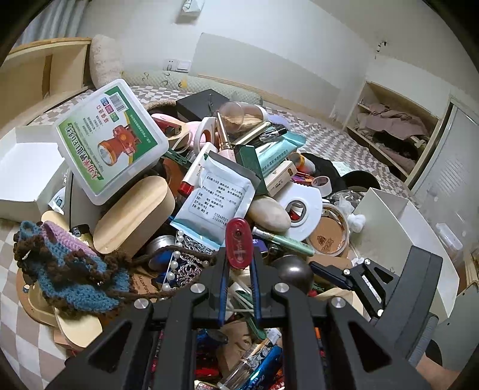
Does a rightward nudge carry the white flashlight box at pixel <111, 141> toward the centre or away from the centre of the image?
toward the centre
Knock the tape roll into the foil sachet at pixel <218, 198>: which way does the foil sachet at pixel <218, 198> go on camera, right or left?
left
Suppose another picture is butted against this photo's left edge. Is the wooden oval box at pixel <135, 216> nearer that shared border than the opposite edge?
yes
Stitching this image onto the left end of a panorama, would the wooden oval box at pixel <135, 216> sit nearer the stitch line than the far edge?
no
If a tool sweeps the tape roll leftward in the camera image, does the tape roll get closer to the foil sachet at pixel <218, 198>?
yes
